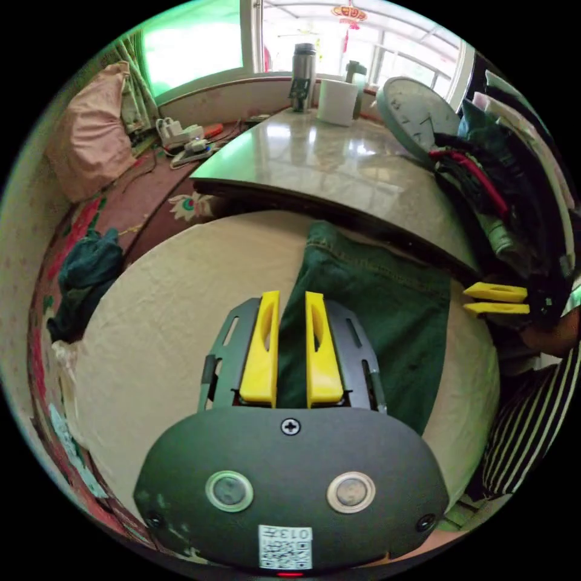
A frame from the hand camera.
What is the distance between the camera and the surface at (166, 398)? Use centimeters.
About 22.6 centimeters
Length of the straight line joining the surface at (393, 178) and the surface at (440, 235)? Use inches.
About 8.0 inches
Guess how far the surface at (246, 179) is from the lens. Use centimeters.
About 32.4 centimeters
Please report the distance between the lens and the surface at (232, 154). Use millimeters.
About 366 millimeters
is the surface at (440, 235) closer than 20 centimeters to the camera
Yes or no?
No
